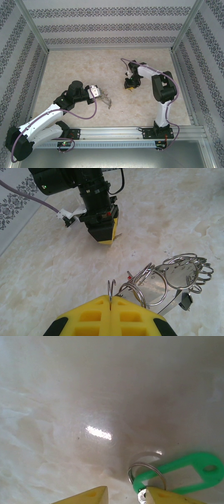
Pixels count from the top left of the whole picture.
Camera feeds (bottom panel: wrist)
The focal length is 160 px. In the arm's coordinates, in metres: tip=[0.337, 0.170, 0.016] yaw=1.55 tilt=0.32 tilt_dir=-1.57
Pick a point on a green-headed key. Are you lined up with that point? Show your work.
Green-headed key: at (185, 472)
Spot straight below the gripper: (131, 485)
Gap right in the image ≈ 0.029 m
Gap up in the image ≈ 0.017 m
Image right, in the arm's axes = (cos(yaw), sin(yaw)) = (cos(1.55), sin(1.55)) = (0.021, 1.000)
Image up, in the arm's axes = (-sin(yaw), cos(yaw)) = (-1.000, 0.021)
Move = gap right × image right + gap up × image up = 0.029 × (0.021, 1.000) + 0.017 × (-1.000, 0.021) = (-0.016, 0.029) m
Target = tip + move = (0.337, 0.170) + (-0.016, 0.029) = (0.321, 0.199) m
Length of the move = √((-0.016)² + 0.029²) = 0.033 m
Lined up (within 0.02 m)? 0.033 ≥ 0.02, so no
